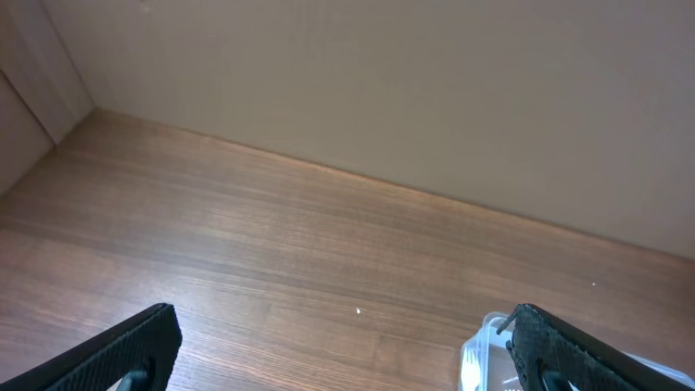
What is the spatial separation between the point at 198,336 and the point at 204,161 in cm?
32.1

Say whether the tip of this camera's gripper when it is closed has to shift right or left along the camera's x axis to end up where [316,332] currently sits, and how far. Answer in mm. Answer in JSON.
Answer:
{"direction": "left", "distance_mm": 44}

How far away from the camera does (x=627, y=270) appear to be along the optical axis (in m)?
0.63

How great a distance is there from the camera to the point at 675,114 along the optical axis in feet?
1.48

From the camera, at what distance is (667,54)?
0.40 metres

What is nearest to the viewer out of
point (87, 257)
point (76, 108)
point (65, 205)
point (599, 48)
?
point (599, 48)

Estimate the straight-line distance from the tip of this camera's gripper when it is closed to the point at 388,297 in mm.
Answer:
470

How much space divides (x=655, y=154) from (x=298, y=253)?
0.55 m

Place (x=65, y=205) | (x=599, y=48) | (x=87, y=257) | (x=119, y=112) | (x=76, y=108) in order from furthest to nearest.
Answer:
(x=119, y=112) > (x=76, y=108) > (x=65, y=205) > (x=87, y=257) > (x=599, y=48)

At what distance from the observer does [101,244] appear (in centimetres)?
54.0

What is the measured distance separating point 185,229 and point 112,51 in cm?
32.8

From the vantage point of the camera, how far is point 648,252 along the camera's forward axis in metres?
0.66

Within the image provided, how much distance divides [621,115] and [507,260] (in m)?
0.28

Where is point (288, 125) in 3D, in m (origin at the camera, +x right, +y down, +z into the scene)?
(-0.107, -0.127, 0.630)

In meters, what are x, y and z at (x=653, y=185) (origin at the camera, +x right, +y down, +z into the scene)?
(0.478, -0.018, 0.546)

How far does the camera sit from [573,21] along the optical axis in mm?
391

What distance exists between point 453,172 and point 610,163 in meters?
0.23

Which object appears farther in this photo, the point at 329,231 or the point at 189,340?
the point at 329,231

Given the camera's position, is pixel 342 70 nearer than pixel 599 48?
No

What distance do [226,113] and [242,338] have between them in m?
0.39

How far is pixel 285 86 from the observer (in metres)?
0.56

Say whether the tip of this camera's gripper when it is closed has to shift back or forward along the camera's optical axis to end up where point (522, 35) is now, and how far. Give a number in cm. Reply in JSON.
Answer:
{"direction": "forward", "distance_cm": 32.1}

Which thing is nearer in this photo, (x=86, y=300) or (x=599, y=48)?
(x=599, y=48)

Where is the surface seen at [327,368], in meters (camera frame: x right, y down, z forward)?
(-0.028, 0.233, 0.474)

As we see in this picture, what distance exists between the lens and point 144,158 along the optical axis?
649 mm

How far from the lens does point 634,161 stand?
51.9 centimetres

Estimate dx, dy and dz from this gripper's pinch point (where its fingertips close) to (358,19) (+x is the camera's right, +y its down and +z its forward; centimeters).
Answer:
(1.5, -26.2, 35.6)
